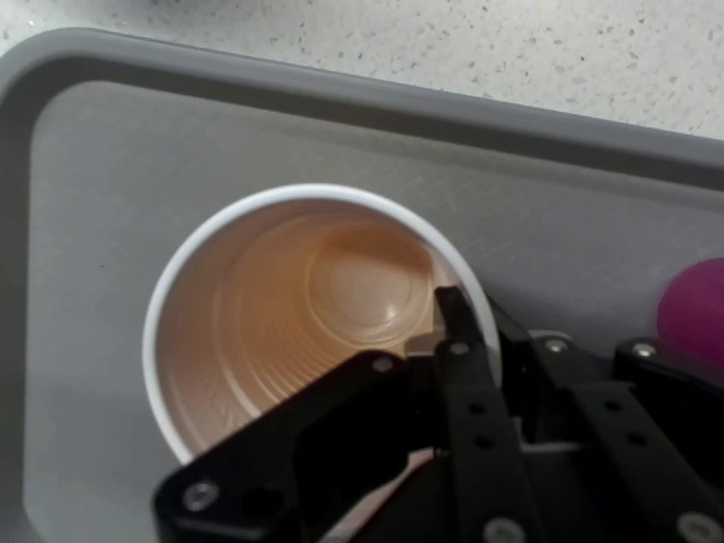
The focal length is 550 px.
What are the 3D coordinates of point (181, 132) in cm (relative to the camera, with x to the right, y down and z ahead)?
(-8.3, -6.4, 25.3)

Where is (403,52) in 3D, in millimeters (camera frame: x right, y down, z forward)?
(18, -97, 241)

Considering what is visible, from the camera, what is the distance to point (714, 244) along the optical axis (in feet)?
0.825

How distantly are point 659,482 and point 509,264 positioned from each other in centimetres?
18.7

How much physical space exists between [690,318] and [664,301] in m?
0.026

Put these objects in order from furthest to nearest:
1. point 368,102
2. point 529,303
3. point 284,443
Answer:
point 529,303 → point 368,102 → point 284,443

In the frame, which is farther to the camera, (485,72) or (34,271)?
(34,271)

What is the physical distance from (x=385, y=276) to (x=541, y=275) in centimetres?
7.7

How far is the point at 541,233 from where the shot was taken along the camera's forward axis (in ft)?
0.837

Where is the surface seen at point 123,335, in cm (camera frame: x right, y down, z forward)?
(-12.1, 3.2, 28.2)

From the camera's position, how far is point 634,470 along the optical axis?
0.264 feet

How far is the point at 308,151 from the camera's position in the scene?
0.252 m

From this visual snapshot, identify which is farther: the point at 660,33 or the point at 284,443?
the point at 660,33

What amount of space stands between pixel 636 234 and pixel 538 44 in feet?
0.318

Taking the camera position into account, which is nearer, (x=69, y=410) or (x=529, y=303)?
(x=529, y=303)

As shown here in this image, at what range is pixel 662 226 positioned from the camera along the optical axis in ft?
0.823

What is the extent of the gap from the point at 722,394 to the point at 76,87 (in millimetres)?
269

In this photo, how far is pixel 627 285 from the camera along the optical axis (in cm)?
25.9

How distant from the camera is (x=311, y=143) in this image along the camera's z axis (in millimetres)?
251

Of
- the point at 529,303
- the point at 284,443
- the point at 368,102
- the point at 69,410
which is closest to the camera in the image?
the point at 284,443

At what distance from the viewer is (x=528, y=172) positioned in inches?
9.79

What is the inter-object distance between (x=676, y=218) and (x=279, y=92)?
0.187 m

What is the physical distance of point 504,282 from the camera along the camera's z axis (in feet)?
0.860
